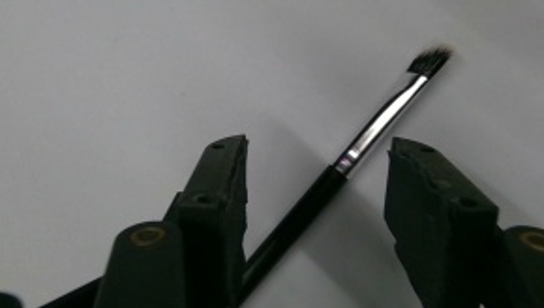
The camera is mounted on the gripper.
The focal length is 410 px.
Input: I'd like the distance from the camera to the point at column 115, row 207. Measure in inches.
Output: About 5.5 in.
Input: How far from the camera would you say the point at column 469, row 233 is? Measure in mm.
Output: Depth: 70 mm.
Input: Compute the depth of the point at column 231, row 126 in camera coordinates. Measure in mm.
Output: The depth is 140 mm.
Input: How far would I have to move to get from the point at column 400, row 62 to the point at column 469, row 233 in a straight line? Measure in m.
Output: That's roughly 0.080 m.
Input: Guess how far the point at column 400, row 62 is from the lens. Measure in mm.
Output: 136 mm or so.
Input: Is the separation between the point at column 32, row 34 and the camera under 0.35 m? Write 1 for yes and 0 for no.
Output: 1
